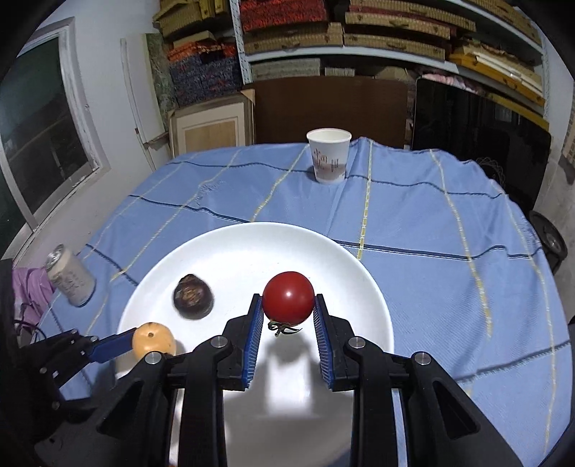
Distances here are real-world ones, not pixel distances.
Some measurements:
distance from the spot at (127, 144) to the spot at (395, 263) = 1510 mm.
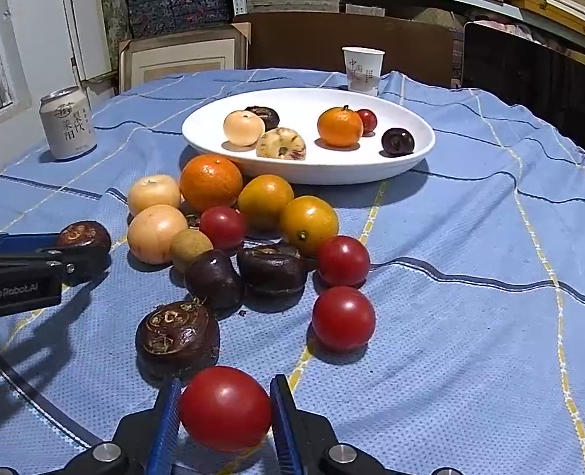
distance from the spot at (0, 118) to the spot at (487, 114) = 1545 mm.
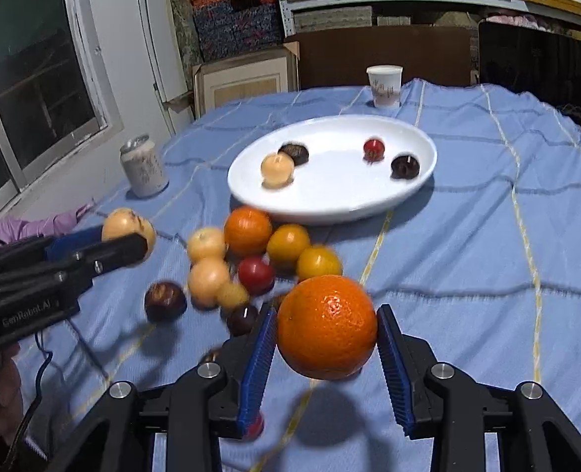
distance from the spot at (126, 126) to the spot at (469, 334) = 1628 mm.
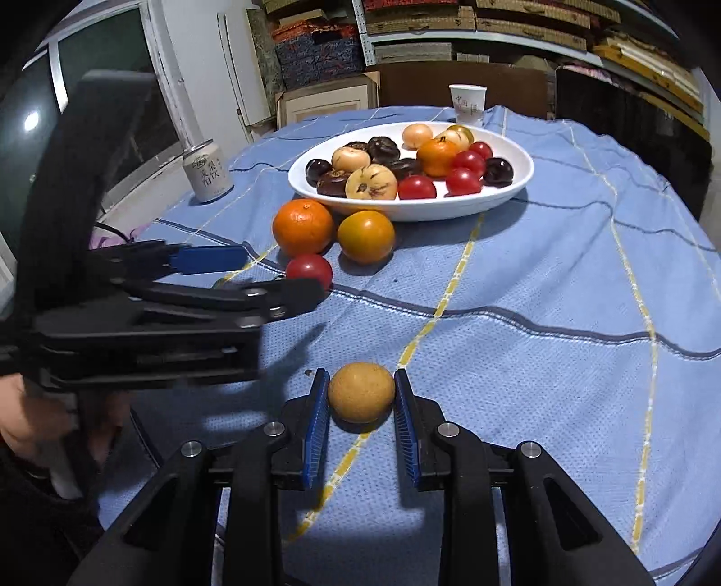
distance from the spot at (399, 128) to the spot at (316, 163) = 162 mm.
